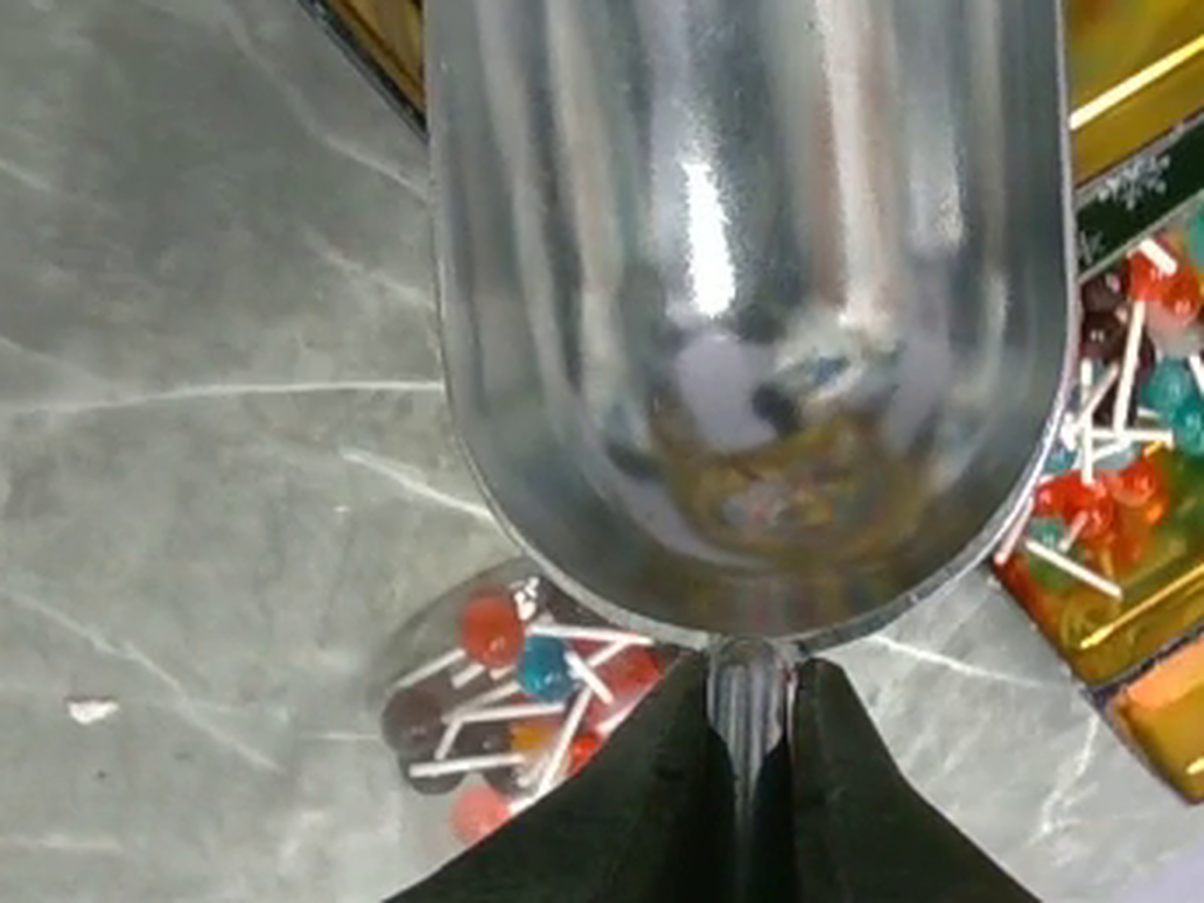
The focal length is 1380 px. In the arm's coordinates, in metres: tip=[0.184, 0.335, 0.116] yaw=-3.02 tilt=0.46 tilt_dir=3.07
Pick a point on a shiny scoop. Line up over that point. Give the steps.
Shiny scoop: pixel (750, 33)
Spot straight below the gripper: (468, 126)
Offset right in the image: about 0.014 m
Offset up in the image: about 0.060 m
Image right, in the arm's axes = (cos(yaw), sin(yaw)) = (cos(-3.02), sin(-3.02)) = (-0.993, -0.121)
Image up, in the arm's axes = (-sin(yaw), cos(yaw)) = (0.121, -0.993)
Move = offset right * image right + offset up * image up = 0.014 * (-0.993, -0.121) + 0.060 * (0.121, -0.993) = (-0.007, -0.061) m
Target = tip + move = (0.184, 0.335) + (-0.007, -0.061) = (0.177, 0.274) m
Distance to move = sqrt((-0.007)^2 + (-0.061)^2) = 0.061 m
Already lined up (within 0.02 m)? 0.061 >= 0.02, so no
